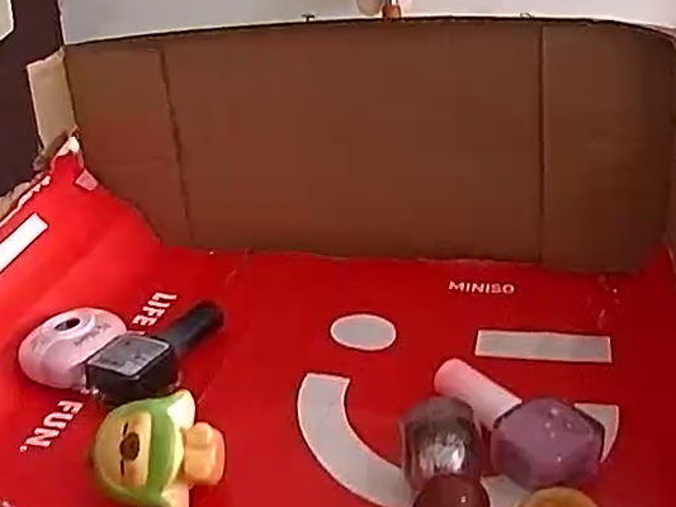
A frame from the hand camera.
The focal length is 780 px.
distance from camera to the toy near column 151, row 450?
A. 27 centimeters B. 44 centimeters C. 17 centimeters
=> A
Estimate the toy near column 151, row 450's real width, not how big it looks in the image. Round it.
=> 4 centimeters
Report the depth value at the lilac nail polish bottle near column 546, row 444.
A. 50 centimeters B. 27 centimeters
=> B
